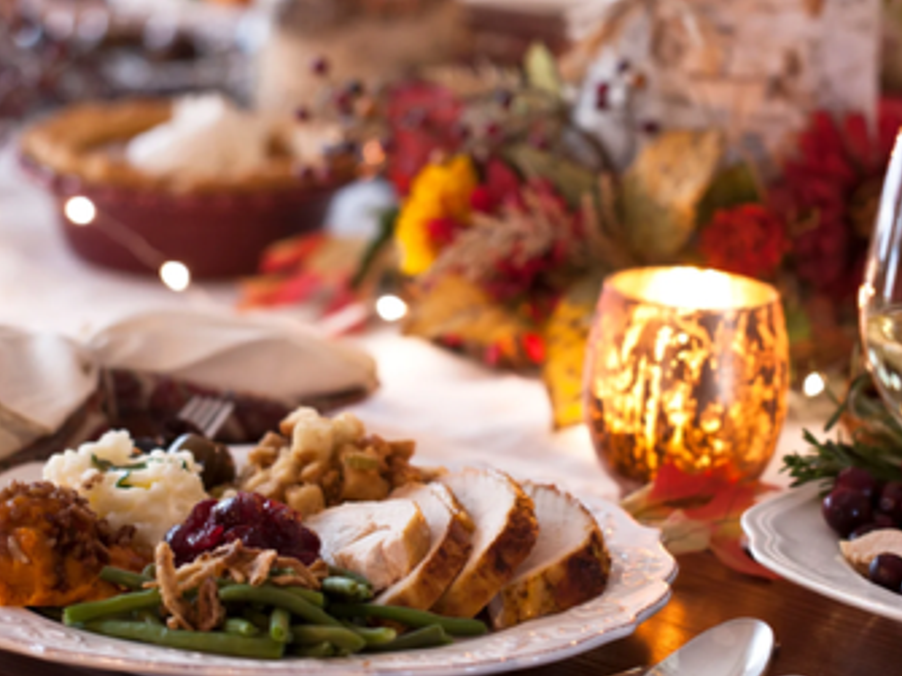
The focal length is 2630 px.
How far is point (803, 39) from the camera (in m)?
1.222
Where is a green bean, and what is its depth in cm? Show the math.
Pixel: (189, 639)
Edges: (84, 626), (284, 653)
Size in the image = √((284 - 84)² + (653 - 626)²) = 202 px
Physical size ≈ 6.4 cm
Depth = focal length · physical size / size in the image = 2630 · 6.4 / 202 = 83.3 cm
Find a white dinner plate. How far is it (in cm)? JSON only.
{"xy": [275, 674], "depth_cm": 82.4}
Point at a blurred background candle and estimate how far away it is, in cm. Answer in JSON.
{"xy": [351, 1], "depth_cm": 147.5}
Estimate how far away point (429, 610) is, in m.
0.872
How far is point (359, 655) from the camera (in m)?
0.845
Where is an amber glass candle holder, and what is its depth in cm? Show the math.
Pixel: (685, 373)
Edges: (647, 480), (714, 273)
Size in the image = √((714 - 647)² + (480 - 273)²) = 218 px
Physical size ≈ 8.5 cm
Depth = focal length · physical size / size in the image = 2630 · 8.5 / 218 = 102.5 cm
